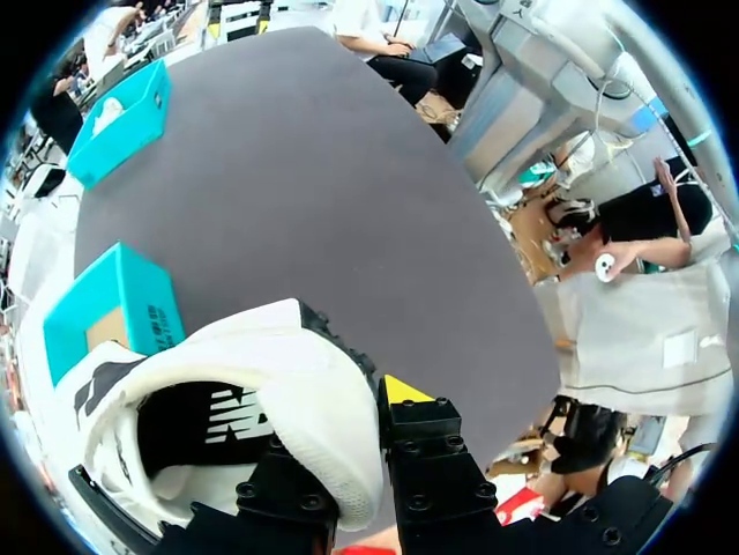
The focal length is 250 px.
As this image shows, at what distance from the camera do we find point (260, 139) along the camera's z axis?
0.41 metres

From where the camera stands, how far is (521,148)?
24.02 inches

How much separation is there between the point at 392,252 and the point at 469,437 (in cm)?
36.7

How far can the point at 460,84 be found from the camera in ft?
5.09

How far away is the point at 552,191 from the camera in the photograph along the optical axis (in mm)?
1600

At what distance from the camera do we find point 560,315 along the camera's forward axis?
57.4 cm

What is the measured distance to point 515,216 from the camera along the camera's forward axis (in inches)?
60.34

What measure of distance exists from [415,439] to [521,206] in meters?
2.02

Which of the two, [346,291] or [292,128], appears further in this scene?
[292,128]

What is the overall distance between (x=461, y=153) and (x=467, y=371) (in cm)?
77.4

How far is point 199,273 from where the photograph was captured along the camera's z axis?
13.01 inches

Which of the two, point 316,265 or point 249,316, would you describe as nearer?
point 249,316

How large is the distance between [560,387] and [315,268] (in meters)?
0.62

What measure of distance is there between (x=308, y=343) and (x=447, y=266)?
0.38 m

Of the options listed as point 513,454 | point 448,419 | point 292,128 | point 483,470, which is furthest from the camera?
point 513,454

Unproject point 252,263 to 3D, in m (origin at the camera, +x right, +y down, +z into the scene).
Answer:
(-0.181, -0.031, 0.354)

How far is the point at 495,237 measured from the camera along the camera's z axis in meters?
0.47

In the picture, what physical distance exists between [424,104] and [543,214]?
55.15 inches

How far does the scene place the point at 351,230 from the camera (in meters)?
0.40

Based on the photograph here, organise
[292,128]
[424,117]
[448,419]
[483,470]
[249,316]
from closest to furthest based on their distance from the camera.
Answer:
[448,419], [249,316], [483,470], [292,128], [424,117]

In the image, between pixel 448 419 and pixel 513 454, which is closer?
pixel 448 419

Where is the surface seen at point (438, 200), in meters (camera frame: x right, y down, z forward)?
(0.142, -0.165, 0.456)

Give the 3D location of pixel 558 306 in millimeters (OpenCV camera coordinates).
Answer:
(592, 75, 587)
